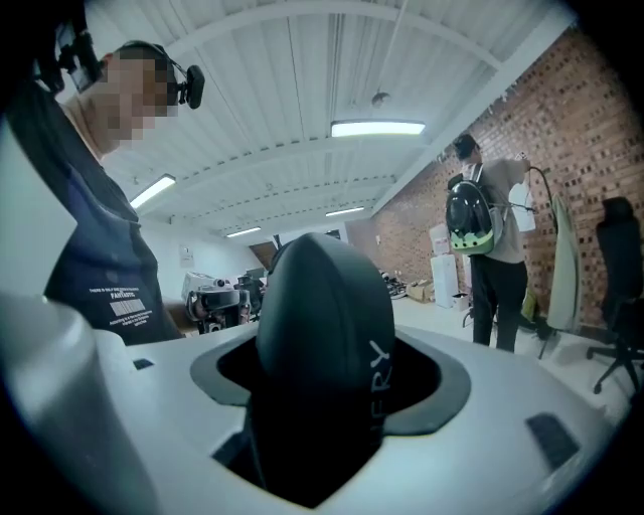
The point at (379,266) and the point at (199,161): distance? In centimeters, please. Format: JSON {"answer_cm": 607.5}
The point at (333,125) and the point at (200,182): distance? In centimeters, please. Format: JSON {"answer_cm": 226.2}
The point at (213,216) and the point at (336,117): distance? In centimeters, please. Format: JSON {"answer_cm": 384.8}
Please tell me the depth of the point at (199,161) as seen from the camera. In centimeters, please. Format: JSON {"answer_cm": 175.3}
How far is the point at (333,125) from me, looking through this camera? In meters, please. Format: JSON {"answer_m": 1.327}
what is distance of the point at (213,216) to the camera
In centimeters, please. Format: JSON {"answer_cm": 359.9}
